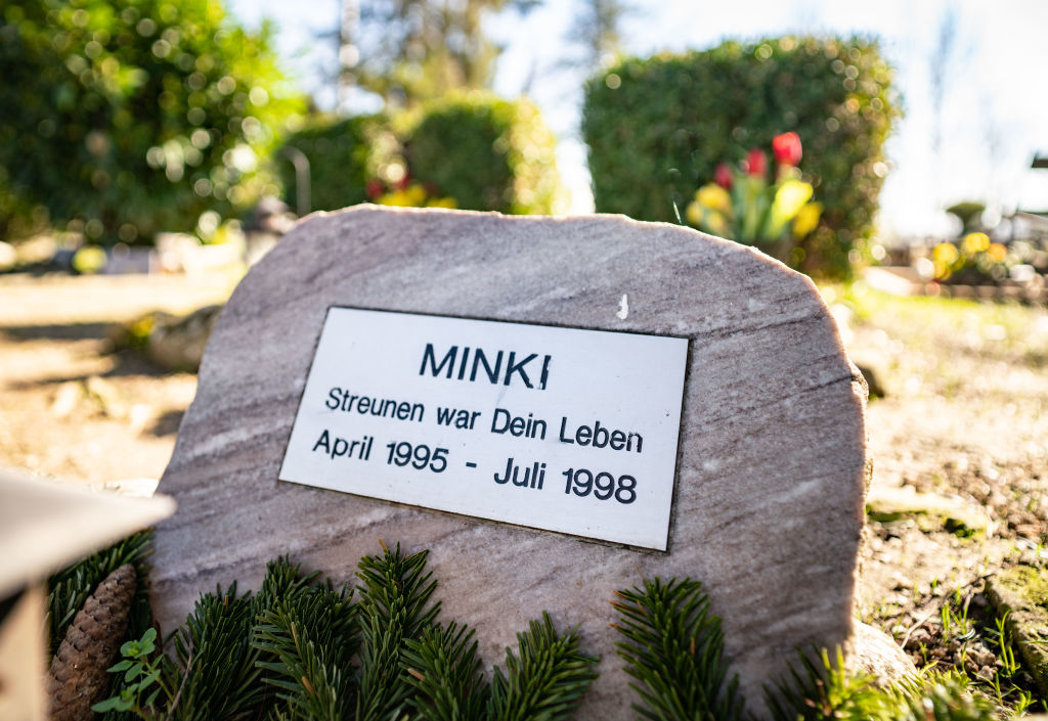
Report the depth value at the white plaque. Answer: 25.7 centimetres
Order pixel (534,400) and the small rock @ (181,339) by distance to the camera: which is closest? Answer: pixel (534,400)
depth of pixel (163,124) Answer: 84.3 centimetres
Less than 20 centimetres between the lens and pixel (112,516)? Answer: yes
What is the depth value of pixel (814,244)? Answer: 83.4 centimetres
